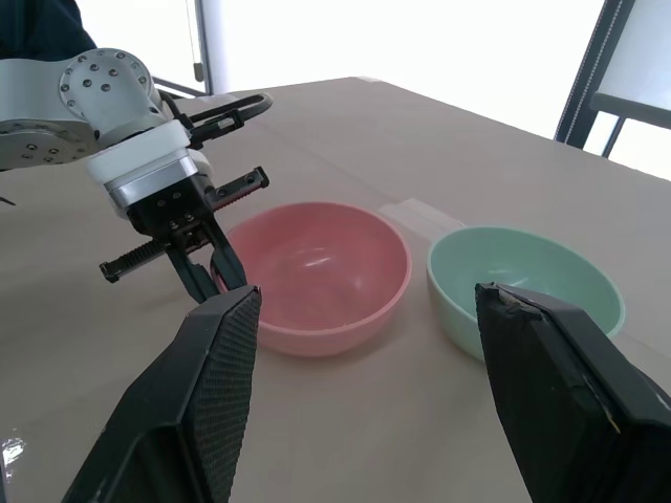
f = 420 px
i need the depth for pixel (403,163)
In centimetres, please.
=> Pixel (403,163) sits about 55.1 cm away.
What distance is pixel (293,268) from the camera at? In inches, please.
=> 13.5 in, roughly.
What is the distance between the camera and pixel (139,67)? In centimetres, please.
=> Roughly 25.7 cm from the viewpoint.
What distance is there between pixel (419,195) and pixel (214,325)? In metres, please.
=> It's about 0.434 m.
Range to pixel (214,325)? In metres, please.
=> About 0.075 m from the camera.
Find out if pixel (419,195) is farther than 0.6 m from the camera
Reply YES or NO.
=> NO
